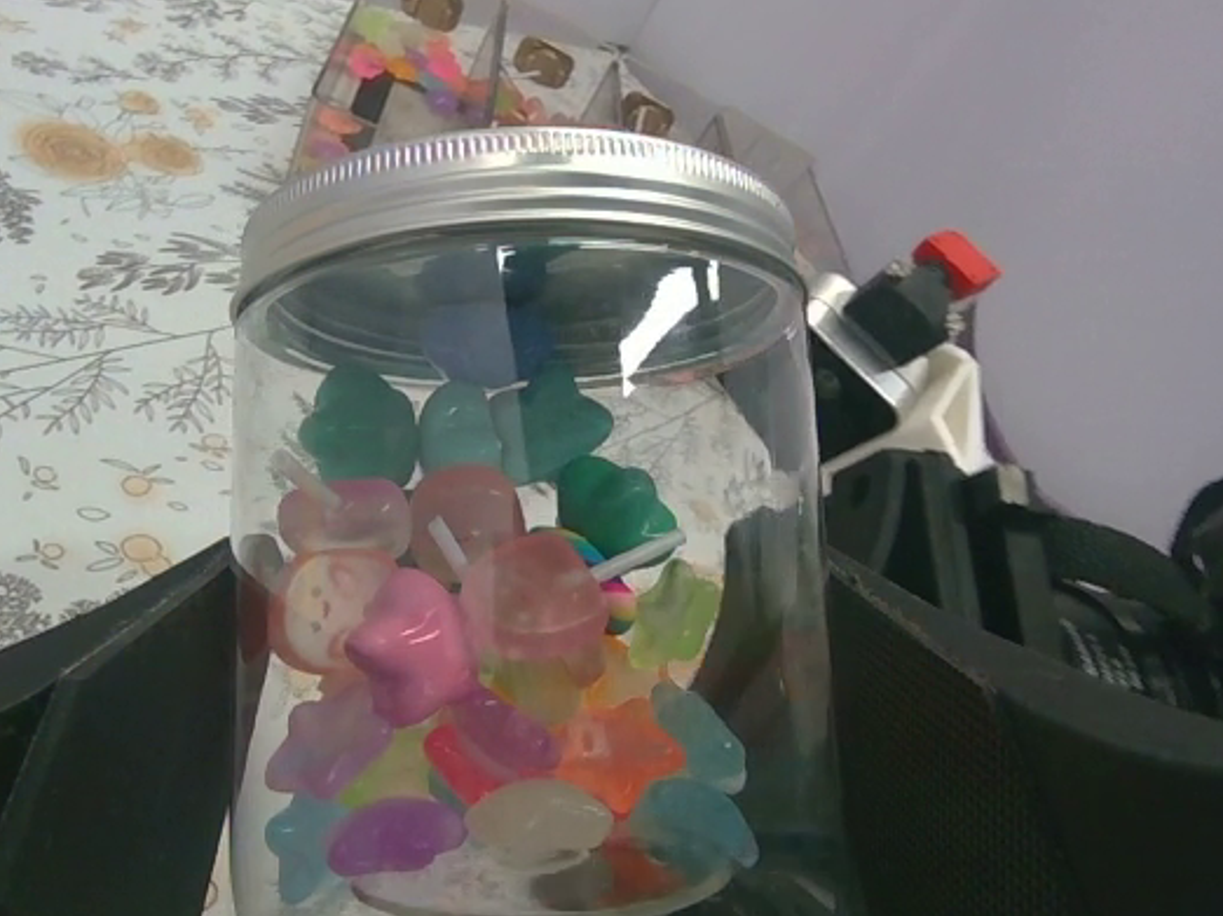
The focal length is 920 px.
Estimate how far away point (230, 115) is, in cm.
45.4
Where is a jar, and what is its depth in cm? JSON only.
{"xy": [537, 771], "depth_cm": 9.4}
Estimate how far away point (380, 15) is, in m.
0.568
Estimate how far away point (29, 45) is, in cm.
41.4
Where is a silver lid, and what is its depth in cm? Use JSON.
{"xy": [521, 174], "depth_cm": 10.1}
